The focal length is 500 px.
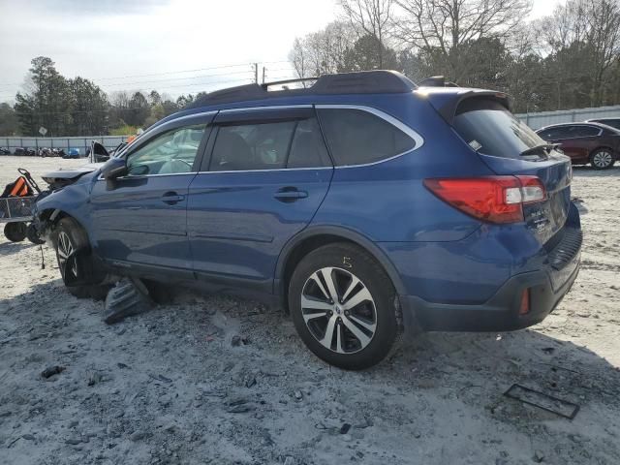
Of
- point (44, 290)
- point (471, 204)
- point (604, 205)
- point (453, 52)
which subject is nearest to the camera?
point (471, 204)

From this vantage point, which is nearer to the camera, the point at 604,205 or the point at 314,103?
the point at 314,103

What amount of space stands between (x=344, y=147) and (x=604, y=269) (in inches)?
146

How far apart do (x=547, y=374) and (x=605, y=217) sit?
5.98 meters

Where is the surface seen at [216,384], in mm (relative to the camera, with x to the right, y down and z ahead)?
(-612, 992, 3262)

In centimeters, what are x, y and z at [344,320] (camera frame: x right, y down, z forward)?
(22, 57, 322)

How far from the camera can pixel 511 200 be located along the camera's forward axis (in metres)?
2.70

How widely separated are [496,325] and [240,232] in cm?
182

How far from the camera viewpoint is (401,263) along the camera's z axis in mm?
2926

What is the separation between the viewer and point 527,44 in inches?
1527

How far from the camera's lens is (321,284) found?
3.28 m

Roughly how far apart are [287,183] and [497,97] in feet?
5.20

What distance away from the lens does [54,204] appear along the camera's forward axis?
5.02m

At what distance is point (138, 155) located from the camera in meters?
4.48

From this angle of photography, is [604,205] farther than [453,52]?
No

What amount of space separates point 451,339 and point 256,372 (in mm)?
1492

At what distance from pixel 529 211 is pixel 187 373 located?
241 centimetres

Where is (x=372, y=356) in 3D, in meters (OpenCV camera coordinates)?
(0.40, 0.78, 3.16)

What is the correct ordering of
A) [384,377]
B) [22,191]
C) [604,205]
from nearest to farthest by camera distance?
[384,377] < [22,191] < [604,205]

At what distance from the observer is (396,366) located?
340 centimetres

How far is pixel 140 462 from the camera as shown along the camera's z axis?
98.5 inches

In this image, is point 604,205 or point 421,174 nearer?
point 421,174

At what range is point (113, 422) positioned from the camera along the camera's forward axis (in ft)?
9.36
